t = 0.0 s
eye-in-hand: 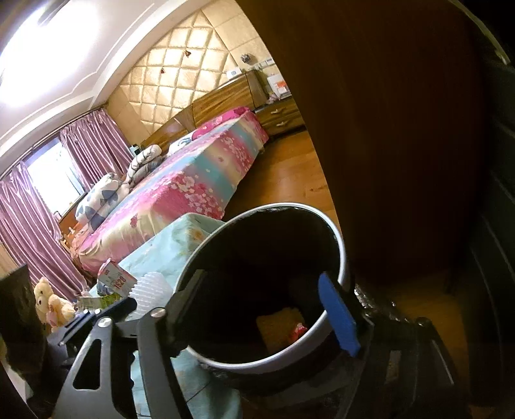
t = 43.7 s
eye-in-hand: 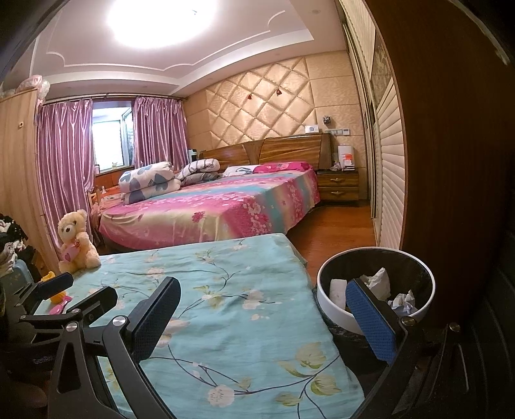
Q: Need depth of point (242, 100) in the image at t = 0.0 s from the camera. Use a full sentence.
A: The picture puts point (242, 100) in the image at t = 0.0 s at a depth of 1.838 metres.
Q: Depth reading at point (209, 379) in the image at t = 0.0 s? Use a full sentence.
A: The depth of point (209, 379) in the image at t = 0.0 s is 0.142 metres.
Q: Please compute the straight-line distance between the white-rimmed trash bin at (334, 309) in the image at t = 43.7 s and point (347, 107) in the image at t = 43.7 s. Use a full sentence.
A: The actual distance between the white-rimmed trash bin at (334, 309) in the image at t = 43.7 s and point (347, 107) in the image at t = 43.7 s is close to 2.393 metres.
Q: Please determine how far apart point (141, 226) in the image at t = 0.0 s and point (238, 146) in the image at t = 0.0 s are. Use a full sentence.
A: Between point (141, 226) in the image at t = 0.0 s and point (238, 146) in the image at t = 0.0 s, the distance is 0.914 metres.
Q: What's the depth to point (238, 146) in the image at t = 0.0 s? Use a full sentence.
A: Point (238, 146) in the image at t = 0.0 s sits 1.349 metres from the camera.
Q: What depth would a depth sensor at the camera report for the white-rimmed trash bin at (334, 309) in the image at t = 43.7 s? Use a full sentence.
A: The range from the camera to the white-rimmed trash bin at (334, 309) in the image at t = 43.7 s is 0.224 metres.
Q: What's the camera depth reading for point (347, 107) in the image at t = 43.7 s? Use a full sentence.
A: The distance between the lens and point (347, 107) in the image at t = 43.7 s is 1.896 metres.
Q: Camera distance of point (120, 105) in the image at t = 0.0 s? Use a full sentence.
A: Judging by eye, point (120, 105) in the image at t = 0.0 s is 2.046 metres from the camera.
